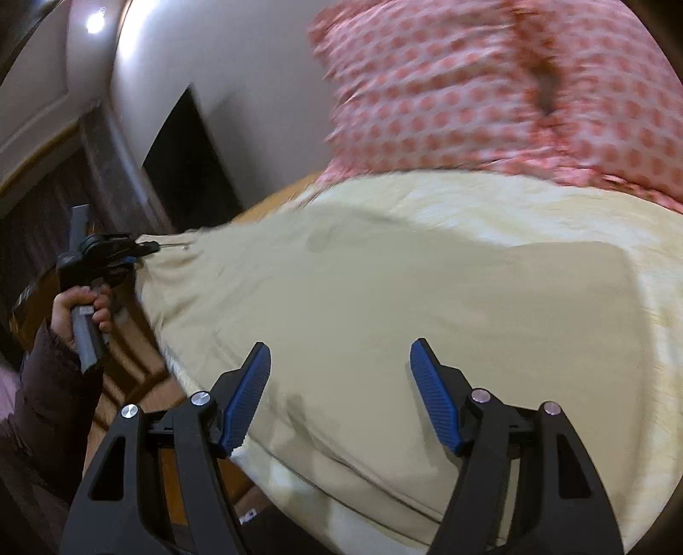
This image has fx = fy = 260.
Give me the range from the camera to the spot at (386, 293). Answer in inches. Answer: about 7.4 in
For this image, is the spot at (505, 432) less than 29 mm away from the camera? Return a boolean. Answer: false
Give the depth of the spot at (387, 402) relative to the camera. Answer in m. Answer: about 0.116 m
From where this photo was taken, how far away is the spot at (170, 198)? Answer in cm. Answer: about 117.2 cm
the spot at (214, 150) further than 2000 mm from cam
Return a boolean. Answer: false
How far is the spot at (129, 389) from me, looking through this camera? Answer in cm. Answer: about 37.8 cm
